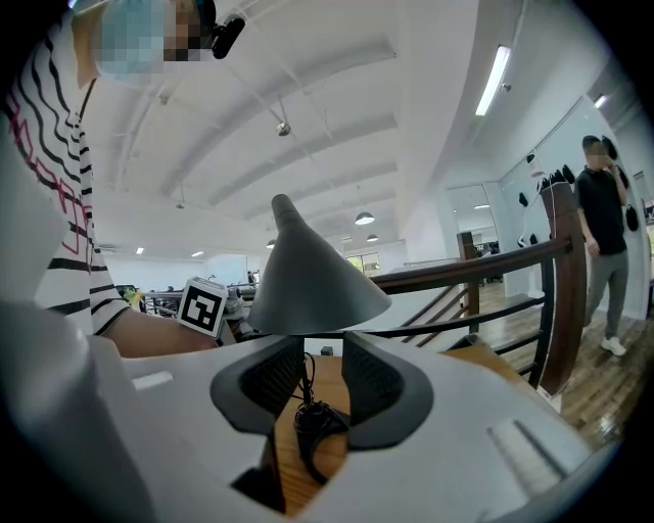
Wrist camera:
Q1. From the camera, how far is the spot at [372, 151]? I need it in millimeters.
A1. 3342

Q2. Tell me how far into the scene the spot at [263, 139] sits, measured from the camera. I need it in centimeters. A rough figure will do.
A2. 263

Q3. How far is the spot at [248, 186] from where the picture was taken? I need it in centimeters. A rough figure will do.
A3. 405

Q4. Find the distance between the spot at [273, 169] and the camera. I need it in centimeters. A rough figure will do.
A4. 347

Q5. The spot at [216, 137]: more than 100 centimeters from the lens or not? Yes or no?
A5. Yes.

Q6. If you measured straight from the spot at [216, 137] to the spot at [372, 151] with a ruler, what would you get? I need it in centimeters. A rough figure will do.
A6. 352

